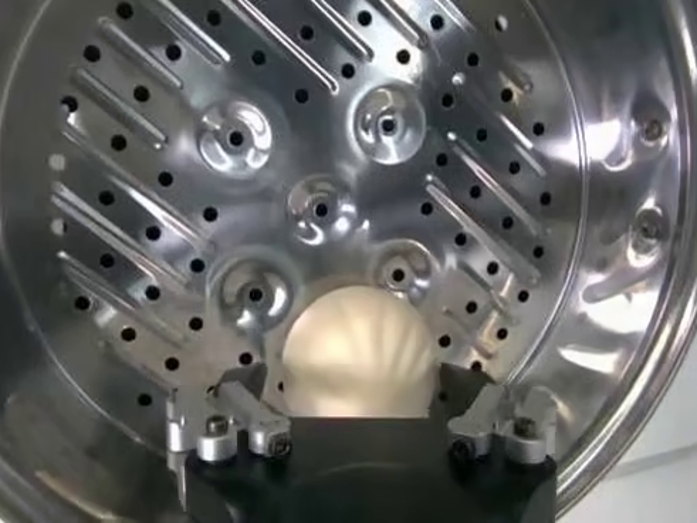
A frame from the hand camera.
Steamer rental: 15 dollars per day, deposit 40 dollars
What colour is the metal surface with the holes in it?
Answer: It is silver.
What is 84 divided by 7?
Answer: 84 divided by 7 is 12.
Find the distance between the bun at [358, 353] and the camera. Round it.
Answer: 9 inches
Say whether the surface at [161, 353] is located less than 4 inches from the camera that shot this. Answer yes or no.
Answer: no
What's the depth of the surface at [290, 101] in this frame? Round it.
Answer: 8 inches
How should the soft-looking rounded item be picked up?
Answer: Grip it gently from both sides so that it doesn't get squashed.
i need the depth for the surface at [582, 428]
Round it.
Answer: 8 inches
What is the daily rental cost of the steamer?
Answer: It costs 15 dollars per day.
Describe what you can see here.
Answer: A gripper with two jaws is next to a pale, rounded, bun-like item on a shiny metal surface dotted with holes and raised ridges.
